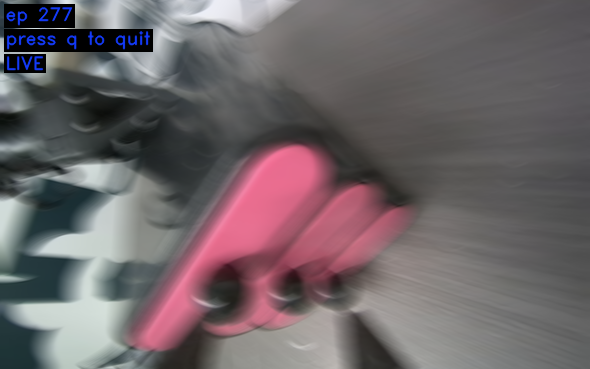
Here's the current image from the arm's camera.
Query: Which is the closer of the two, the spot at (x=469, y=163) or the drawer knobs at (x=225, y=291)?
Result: The drawer knobs at (x=225, y=291)
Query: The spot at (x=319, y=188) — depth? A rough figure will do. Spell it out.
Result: Thirteen centimetres
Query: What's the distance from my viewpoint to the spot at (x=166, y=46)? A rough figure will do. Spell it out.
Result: Sixty-six centimetres
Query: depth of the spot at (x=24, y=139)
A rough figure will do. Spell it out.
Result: Twenty centimetres
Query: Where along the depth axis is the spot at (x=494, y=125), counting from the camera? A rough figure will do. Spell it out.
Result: Twenty centimetres
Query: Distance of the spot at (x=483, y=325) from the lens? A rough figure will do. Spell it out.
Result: Seventeen centimetres
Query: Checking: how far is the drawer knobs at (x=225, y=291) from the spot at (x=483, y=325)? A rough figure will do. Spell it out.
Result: Eighteen centimetres
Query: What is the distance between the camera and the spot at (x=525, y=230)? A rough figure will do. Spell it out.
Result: Seventeen centimetres
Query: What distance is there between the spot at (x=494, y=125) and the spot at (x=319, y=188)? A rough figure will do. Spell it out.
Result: Seventeen centimetres
